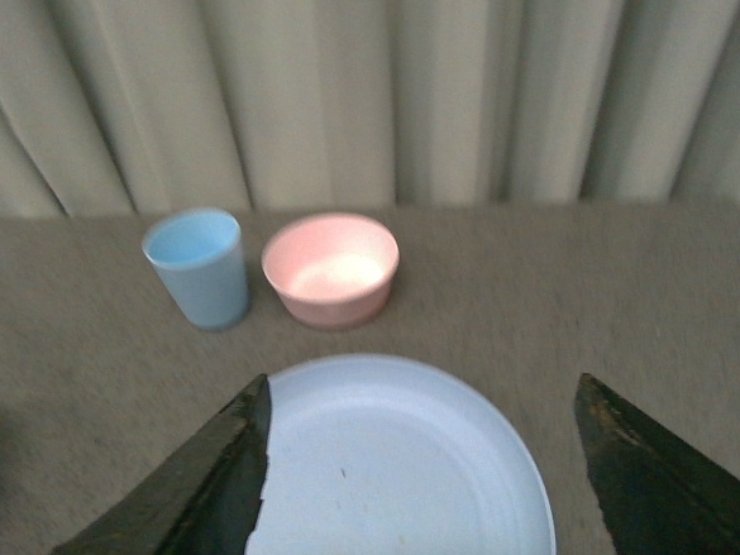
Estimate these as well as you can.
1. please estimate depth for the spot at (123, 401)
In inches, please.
16.6
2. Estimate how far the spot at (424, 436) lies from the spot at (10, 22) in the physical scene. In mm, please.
504
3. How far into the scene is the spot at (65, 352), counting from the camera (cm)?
47.3
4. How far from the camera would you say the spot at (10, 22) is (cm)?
44.7
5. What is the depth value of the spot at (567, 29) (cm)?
47.1
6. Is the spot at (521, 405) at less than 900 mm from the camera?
yes
